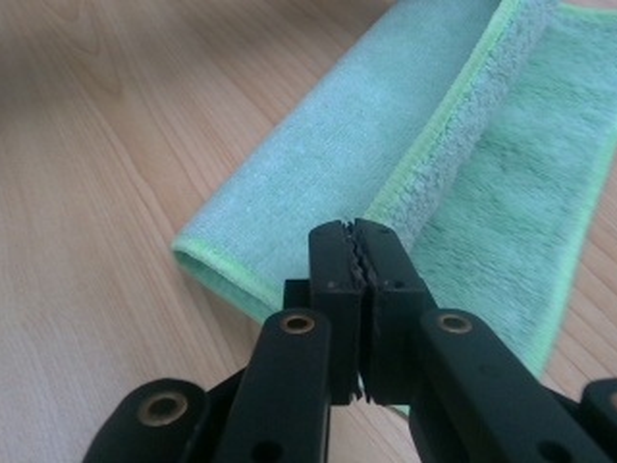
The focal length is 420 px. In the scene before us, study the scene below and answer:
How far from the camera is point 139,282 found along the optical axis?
0.170 meters

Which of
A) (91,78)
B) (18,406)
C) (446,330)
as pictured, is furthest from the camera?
(91,78)

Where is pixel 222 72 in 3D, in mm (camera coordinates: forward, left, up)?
(229, 47, 87)

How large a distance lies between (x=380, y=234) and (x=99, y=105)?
18.9 centimetres

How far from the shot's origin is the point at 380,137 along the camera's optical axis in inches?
7.73

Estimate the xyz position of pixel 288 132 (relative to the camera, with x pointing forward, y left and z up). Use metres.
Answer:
(0.199, 0.010, 0.047)

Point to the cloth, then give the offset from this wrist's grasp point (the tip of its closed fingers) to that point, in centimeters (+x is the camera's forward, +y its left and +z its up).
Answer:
(338, 145), offset (8.1, -0.4, 4.6)

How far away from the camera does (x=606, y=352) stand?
15.1cm

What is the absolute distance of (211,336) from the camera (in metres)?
0.158

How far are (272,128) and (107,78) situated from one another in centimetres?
10.1

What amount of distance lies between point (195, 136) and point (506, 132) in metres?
0.151

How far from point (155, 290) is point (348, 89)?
13.2 centimetres

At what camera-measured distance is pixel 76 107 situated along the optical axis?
0.721ft

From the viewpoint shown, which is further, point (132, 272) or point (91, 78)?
point (91, 78)

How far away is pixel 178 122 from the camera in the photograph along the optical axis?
0.212 metres

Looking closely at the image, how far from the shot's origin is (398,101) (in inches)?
8.14

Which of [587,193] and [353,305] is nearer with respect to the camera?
[353,305]

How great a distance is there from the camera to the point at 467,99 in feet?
0.548
